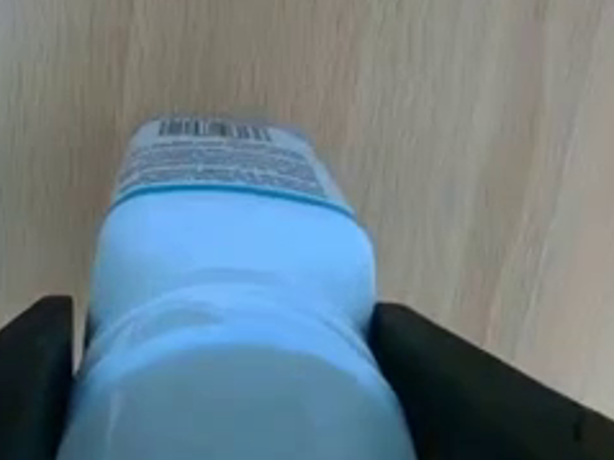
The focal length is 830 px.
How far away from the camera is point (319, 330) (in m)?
0.090

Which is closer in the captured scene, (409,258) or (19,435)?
(19,435)

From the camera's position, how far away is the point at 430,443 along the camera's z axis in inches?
3.59

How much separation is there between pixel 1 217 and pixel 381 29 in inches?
3.27

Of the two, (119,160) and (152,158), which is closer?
(152,158)

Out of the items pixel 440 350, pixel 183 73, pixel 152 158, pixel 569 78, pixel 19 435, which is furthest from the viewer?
pixel 569 78

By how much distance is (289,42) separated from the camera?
0.160m

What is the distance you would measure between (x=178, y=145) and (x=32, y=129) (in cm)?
4.3

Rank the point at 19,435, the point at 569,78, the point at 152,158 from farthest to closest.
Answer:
the point at 569,78 > the point at 152,158 > the point at 19,435

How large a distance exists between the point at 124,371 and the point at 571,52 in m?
0.167

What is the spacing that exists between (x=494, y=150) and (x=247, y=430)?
0.341 ft

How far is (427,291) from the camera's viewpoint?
181mm

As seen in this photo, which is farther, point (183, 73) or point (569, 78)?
point (569, 78)

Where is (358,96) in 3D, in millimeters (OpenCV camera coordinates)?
(9, -26, 166)

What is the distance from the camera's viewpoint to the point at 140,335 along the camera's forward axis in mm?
86

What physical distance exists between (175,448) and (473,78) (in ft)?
0.355

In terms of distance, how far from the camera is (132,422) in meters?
0.084

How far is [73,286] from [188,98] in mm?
45

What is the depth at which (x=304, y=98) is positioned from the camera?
164 mm

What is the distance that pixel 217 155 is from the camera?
0.400 ft

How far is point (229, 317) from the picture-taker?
8.6 centimetres

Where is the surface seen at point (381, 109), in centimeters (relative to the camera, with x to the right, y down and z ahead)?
(1.4, -2.4, 16.7)

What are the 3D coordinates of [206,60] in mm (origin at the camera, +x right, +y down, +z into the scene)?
(-19, -32, 158)
